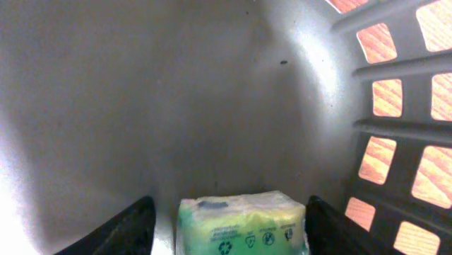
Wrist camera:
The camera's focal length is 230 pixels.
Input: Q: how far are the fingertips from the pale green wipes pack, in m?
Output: The separation between the fingertips and the pale green wipes pack measures 0.020 metres.
